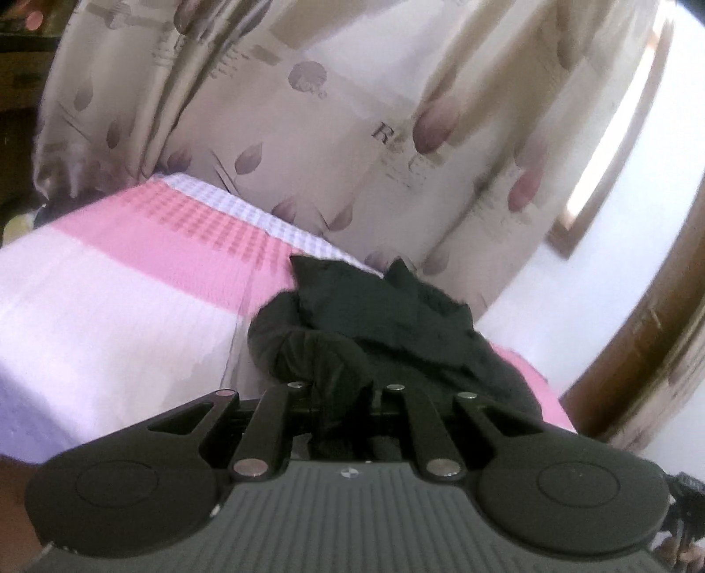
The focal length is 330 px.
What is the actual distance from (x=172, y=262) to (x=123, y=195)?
0.201 m

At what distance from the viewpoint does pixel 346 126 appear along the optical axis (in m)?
0.658

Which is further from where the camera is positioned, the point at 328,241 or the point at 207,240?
the point at 328,241

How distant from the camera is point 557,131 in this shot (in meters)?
0.594

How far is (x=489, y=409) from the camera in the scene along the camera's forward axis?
84 millimetres

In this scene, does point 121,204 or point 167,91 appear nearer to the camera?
point 121,204

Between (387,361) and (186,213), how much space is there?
429 mm

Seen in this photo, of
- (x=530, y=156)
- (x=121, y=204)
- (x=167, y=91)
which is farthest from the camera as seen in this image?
(x=530, y=156)

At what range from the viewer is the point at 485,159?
66.0 centimetres

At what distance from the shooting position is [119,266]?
0.330 meters

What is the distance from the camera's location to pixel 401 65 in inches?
22.70

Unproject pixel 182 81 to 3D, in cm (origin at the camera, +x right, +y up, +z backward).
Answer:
(-34.3, 43.7, -51.2)

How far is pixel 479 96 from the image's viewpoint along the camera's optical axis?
57.4 cm

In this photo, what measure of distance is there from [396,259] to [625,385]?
1.297 metres

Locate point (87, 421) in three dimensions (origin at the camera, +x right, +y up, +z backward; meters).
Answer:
(-0.204, -0.099, -0.184)

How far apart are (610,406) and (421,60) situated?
1575 mm

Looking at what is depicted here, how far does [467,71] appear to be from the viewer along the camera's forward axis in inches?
20.98

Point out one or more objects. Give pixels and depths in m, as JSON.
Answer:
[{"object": "beige curtain", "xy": [331, 110], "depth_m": 0.638}, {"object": "bed", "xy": [110, 300], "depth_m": 0.286}, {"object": "large black garment", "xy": [375, 326], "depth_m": 0.429}]
